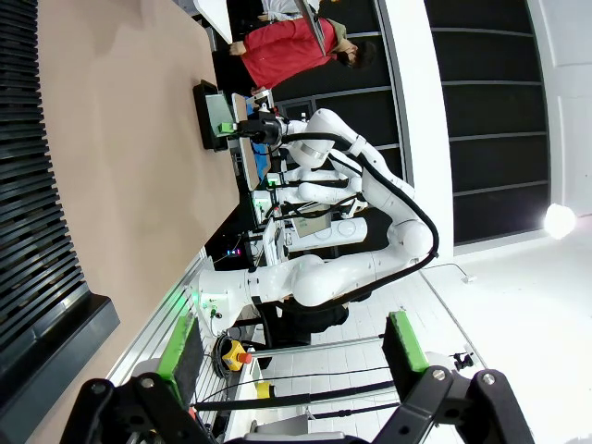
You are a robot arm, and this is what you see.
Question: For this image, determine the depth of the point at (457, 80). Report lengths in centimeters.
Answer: ~442.3 cm.

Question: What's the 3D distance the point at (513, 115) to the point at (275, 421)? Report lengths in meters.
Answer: ~5.648 m.

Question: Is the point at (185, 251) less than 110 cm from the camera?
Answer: Yes.

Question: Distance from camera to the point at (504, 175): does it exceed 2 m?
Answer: Yes.

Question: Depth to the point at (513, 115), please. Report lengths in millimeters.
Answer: ~4531 mm.

